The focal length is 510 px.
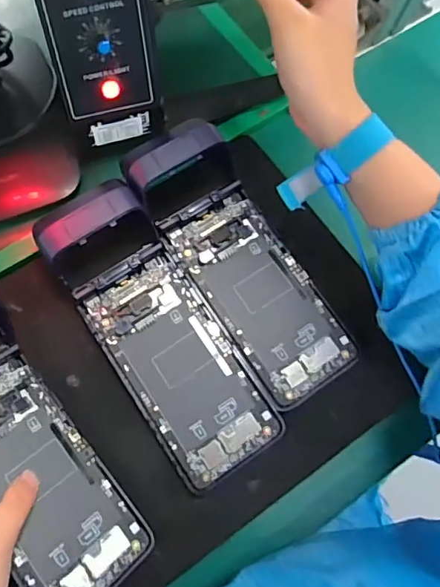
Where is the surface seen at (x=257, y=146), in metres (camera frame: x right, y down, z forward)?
(0.031, -0.132, 0.448)

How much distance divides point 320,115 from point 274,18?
65 millimetres

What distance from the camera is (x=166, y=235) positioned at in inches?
15.56

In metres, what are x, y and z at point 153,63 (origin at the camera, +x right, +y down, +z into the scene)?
(-0.048, -0.165, 0.349)

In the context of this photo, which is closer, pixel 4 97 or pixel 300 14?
pixel 300 14

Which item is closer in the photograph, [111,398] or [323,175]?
[323,175]

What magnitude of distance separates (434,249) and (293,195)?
0.101m

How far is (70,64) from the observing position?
0.329 meters

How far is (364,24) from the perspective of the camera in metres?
0.476

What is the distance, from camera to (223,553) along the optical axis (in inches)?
15.01

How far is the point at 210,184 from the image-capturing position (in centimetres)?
42.0

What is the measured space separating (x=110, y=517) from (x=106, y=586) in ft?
0.124

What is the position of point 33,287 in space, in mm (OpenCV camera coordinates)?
(-146, -6, 385)

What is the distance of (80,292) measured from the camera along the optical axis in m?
0.369

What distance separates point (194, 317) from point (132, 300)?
0.159ft

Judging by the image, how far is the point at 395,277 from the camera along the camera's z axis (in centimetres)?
33.9

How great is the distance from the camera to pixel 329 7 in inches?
12.09

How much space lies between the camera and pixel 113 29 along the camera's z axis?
321 millimetres

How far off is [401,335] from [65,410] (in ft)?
0.784

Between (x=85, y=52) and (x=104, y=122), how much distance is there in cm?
5.4

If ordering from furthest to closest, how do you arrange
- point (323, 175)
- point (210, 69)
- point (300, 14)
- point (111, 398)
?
point (210, 69) > point (111, 398) > point (323, 175) > point (300, 14)

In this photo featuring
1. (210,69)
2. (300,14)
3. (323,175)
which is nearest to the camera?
(300,14)
